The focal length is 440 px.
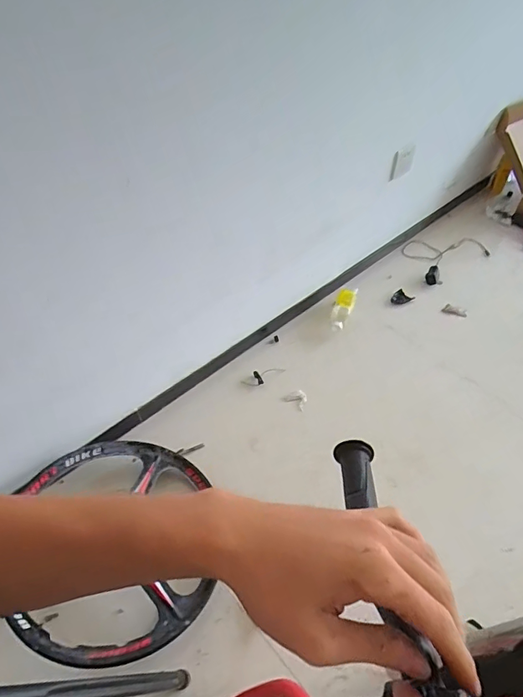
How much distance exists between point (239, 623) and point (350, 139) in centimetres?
106.3

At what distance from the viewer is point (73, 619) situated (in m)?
0.811

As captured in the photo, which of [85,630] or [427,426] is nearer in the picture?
[85,630]

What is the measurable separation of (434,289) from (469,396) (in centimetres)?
43.2

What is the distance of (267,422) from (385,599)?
0.887 metres

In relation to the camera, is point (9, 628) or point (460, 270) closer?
point (9, 628)

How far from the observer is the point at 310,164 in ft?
3.317

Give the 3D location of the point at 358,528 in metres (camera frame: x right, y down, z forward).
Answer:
(0.053, 0.098, 0.242)

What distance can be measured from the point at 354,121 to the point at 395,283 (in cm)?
53.5

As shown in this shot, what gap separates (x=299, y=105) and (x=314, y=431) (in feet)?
2.349

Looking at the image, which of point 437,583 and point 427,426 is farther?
point 427,426

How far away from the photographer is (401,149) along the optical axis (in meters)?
1.225

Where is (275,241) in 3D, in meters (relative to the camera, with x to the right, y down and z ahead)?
(0.033, -0.257, 1.071)

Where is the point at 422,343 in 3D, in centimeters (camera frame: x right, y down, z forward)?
(44.0, -1.3, 121.5)

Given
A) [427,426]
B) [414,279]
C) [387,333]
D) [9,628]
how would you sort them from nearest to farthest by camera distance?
[9,628]
[427,426]
[387,333]
[414,279]

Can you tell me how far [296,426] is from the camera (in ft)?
3.607

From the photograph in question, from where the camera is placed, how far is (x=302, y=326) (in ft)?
4.212

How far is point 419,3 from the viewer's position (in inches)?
36.30

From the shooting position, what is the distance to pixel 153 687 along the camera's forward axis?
0.656 metres

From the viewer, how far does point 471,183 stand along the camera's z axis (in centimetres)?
169.3

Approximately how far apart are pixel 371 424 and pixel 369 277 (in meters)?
0.554

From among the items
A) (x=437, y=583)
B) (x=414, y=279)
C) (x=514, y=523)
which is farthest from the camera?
(x=414, y=279)

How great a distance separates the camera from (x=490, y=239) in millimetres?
1589
